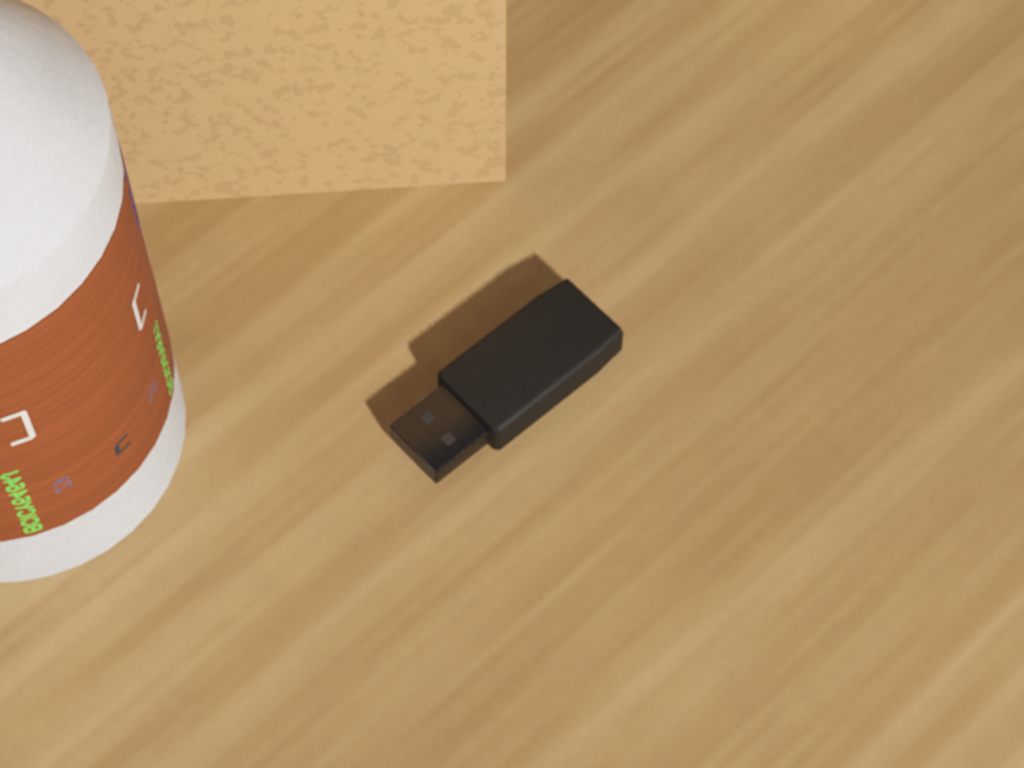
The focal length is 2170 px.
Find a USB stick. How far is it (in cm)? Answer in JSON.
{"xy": [509, 380], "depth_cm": 36.4}
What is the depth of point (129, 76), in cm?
35.9
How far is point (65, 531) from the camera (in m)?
0.344
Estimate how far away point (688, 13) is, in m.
0.413
